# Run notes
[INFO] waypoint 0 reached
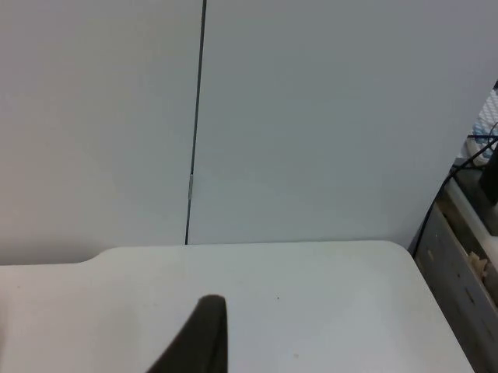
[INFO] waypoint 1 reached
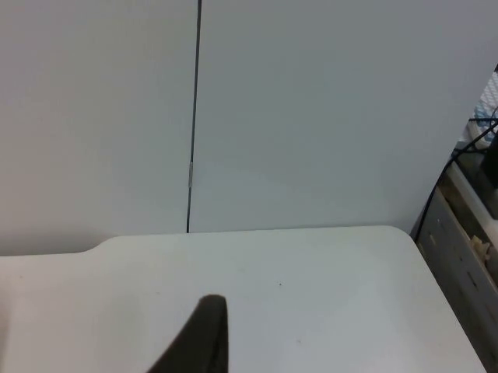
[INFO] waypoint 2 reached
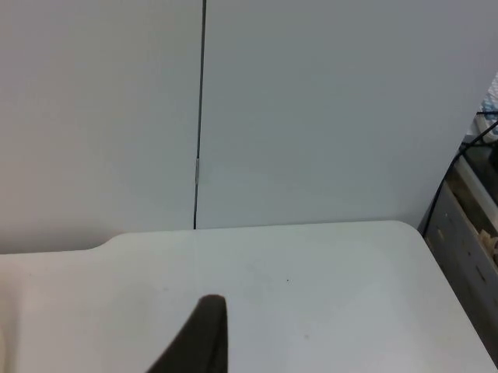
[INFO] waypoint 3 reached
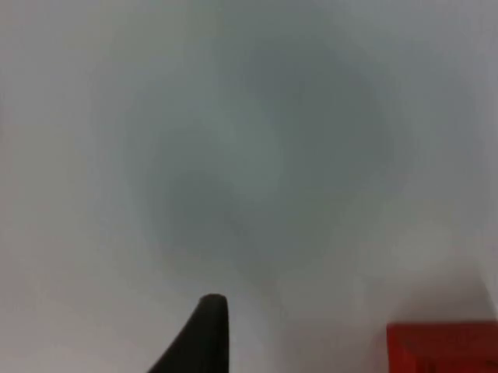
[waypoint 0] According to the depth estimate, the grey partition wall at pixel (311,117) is 0.64 m from the camera.
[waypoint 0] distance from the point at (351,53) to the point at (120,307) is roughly 0.45 m
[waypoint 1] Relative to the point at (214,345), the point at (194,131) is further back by 0.54 m.
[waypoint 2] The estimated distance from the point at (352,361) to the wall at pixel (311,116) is 0.33 m.
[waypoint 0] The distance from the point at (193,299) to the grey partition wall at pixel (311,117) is 0.31 m.
